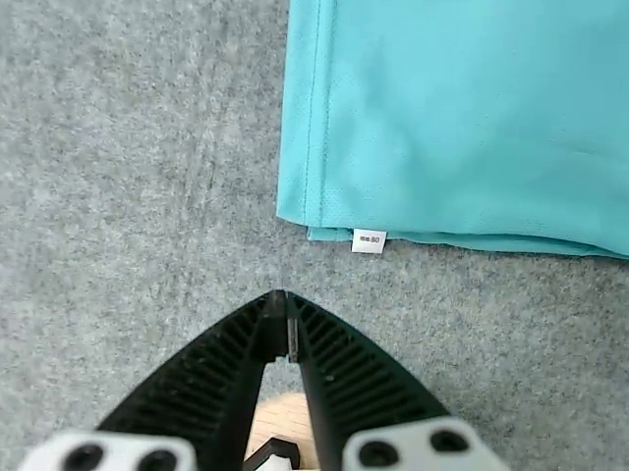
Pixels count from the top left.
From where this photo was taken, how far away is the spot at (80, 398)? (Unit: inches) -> Roughly 8.9 in.
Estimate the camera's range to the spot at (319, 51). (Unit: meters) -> 0.190 m.
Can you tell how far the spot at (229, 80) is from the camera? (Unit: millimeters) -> The spot at (229, 80) sits about 195 mm away.
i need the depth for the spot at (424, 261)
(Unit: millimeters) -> It's 205 mm away.
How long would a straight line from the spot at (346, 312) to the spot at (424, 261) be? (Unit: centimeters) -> Roughly 4.3 cm in a straight line.
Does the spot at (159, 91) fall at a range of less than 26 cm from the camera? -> yes
